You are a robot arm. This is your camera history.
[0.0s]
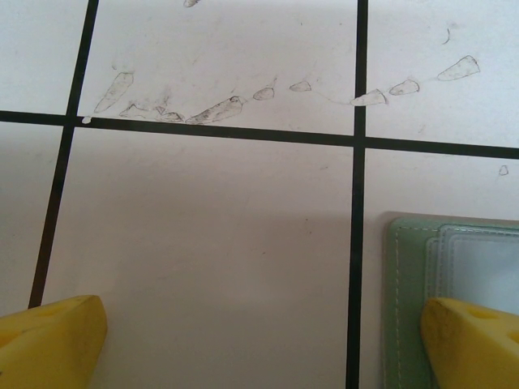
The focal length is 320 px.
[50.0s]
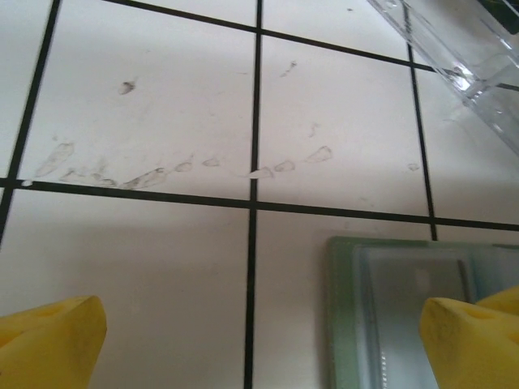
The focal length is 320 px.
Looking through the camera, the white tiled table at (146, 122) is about 5.8 inches away.
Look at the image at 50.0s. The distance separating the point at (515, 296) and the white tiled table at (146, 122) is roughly 6.7 inches.
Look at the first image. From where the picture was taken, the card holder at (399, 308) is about 3.9 inches away.
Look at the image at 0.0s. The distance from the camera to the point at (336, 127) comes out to 4.3 inches.
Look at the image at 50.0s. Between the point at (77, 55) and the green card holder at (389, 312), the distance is 7.3 inches.
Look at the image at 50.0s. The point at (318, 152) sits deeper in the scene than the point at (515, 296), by 1.7 inches.
